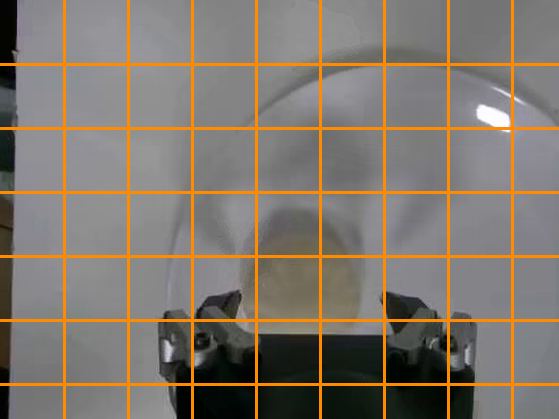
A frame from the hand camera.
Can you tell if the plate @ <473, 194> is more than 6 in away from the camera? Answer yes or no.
Yes
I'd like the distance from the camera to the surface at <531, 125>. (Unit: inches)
~10 in
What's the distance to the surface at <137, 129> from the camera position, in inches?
~11 in
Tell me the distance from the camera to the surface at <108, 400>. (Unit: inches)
~11 in
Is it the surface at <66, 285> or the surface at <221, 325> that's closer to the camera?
The surface at <221, 325>
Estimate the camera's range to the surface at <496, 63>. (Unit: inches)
~11 in
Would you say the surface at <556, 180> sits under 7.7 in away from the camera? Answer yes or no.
No
